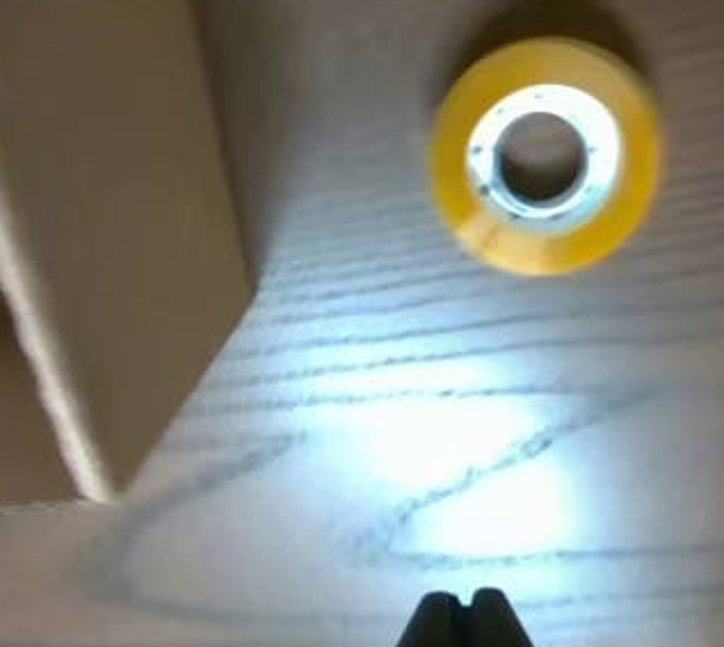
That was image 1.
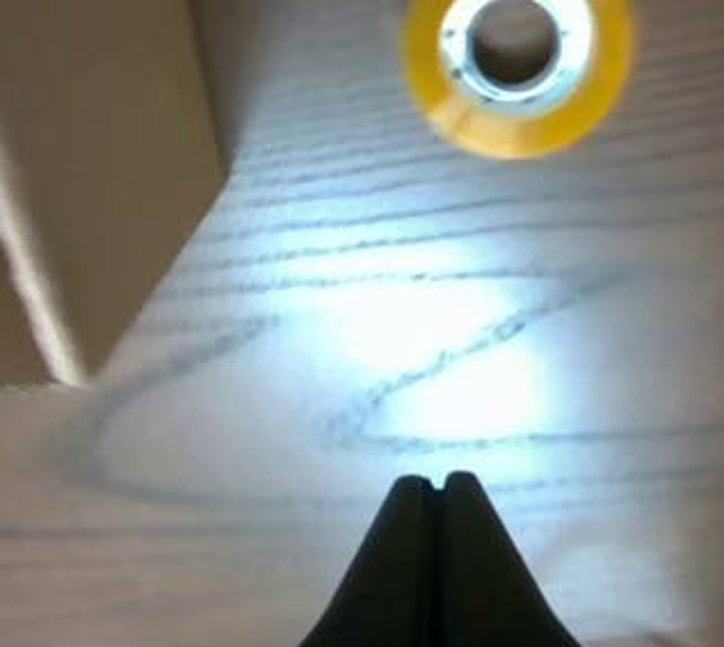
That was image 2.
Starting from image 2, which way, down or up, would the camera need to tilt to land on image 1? Up
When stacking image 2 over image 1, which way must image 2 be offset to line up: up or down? Down
